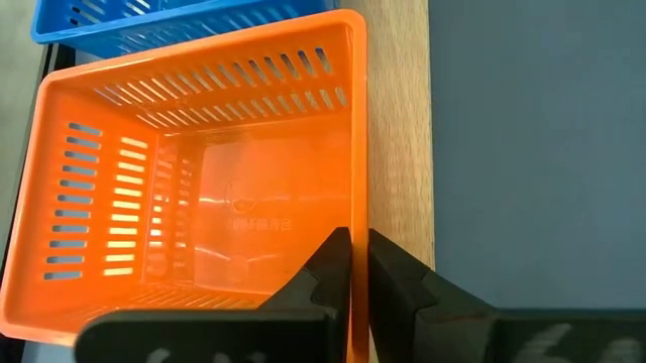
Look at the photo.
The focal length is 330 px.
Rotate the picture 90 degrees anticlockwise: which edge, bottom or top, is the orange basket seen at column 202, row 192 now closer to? bottom
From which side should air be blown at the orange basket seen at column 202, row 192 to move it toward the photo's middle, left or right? left
